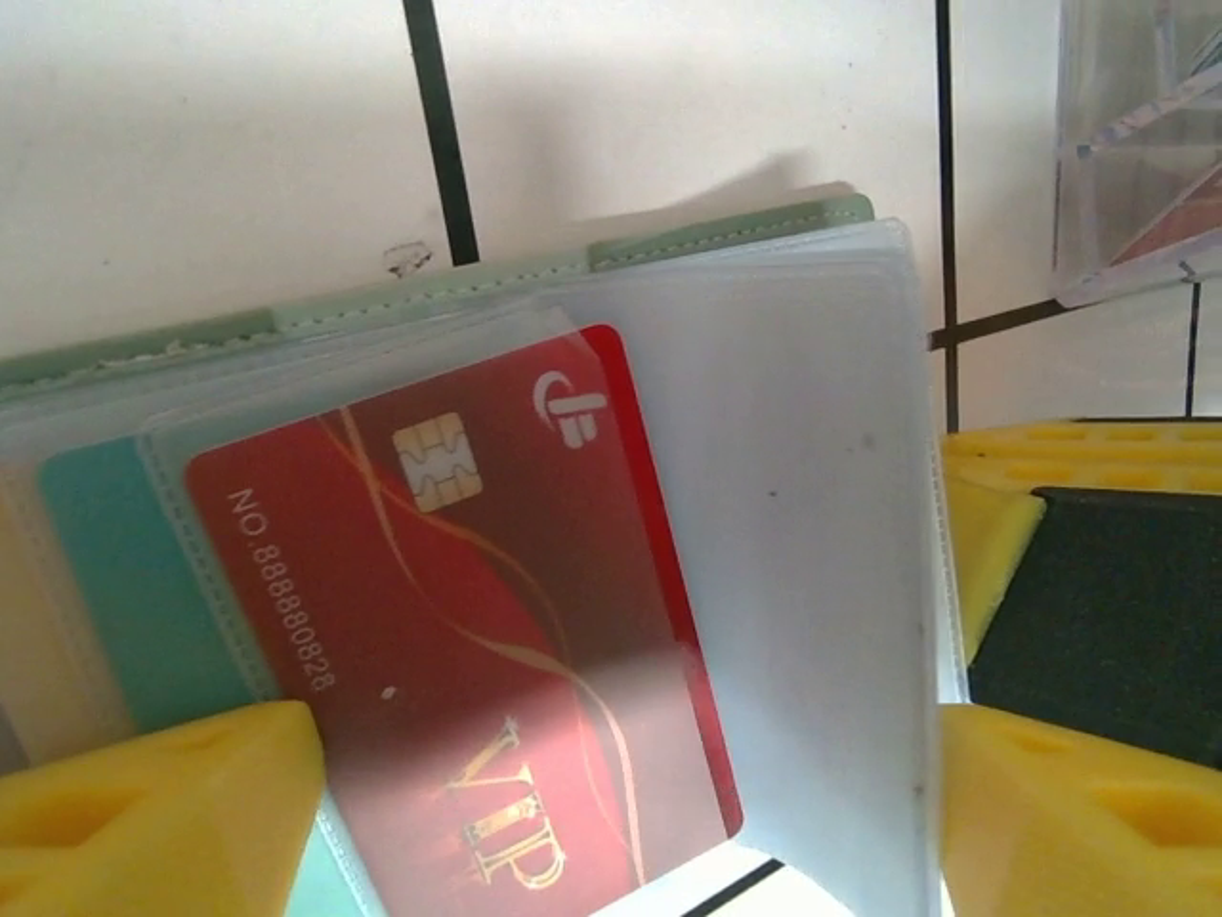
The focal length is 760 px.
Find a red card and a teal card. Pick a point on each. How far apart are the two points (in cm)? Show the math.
Red card: at (478, 650), depth ≈ 9.5 cm
Teal card: at (105, 574), depth ≈ 8.2 cm
Offset in the image plane ≈ 4.0 cm
Depth offset = 9.5 - 8.2 = 1.3 cm
Distance = sqrt(offset in the image plane^2 + depth offset^2) = sqrt(4.0^2 + 1.3^2) = 4.2 cm
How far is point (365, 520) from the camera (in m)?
0.088
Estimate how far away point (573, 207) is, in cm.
10.9
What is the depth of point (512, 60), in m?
0.101
